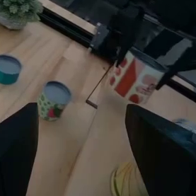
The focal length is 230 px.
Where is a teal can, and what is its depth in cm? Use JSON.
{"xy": [6, 68], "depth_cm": 50.3}
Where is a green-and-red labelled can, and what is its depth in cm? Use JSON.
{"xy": [53, 100], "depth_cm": 44.9}
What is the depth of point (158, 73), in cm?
30.2
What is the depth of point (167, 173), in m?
0.073
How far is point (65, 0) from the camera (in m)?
3.378
